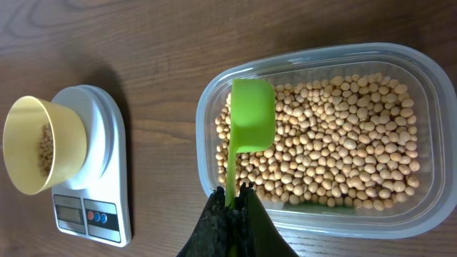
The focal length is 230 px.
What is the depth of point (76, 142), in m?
0.281
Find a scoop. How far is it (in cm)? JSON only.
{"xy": [253, 93], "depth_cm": 11.6}
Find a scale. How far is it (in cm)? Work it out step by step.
Pixel: (89, 197)
Edge pixels: (83, 85), (93, 239)
Apparent size = sqrt((93 - 83)**2 + (239 - 85)**2) = 154 px
True size ~ 21.9 cm
Depth = focal length * true size / apparent size = 230 * 21.9 / 154 = 32.7 cm
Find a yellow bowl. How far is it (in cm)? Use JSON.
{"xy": [33, 113], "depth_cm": 30.4}
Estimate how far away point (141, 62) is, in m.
0.312
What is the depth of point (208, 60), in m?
0.267
